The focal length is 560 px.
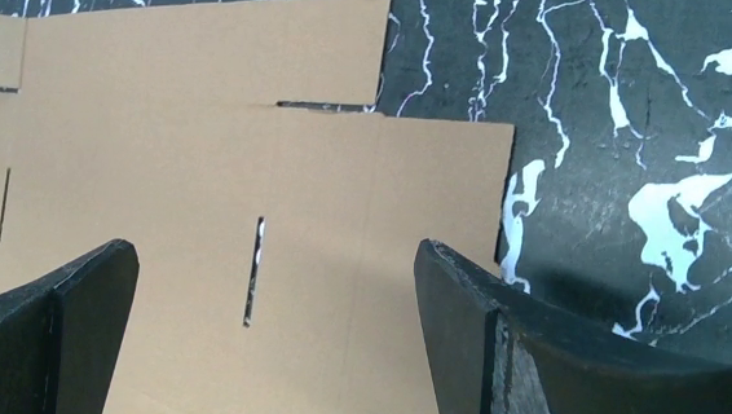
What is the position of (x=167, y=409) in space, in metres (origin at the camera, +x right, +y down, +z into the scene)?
(-0.117, 0.120, 0.323)

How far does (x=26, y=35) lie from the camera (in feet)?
1.339

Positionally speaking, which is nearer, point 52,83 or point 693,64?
point 693,64

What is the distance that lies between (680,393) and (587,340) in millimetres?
34

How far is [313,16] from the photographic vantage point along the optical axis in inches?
11.47

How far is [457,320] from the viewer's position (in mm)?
117

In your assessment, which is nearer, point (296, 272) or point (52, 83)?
point (296, 272)

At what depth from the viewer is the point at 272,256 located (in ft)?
0.969

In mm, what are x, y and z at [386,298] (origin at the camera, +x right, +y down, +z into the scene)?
(8, 42, 266)

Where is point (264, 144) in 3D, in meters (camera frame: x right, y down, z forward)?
(-0.056, -0.034, 0.302)

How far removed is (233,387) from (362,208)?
4.87 inches

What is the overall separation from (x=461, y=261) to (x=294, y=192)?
17.3 cm

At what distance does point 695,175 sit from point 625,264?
40 millimetres

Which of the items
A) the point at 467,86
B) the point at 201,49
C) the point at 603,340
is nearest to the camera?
the point at 603,340

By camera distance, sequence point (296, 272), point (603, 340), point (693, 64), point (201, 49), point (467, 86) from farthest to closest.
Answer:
point (201, 49), point (296, 272), point (467, 86), point (693, 64), point (603, 340)

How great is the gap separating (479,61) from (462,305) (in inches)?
6.57

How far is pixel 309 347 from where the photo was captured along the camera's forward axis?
282 millimetres

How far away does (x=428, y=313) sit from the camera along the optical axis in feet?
0.456

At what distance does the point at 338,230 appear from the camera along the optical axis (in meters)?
0.279

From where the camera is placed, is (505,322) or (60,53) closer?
(505,322)

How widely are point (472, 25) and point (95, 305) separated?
204 millimetres

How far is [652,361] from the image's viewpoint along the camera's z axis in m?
0.078

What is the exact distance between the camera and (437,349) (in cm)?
13.0
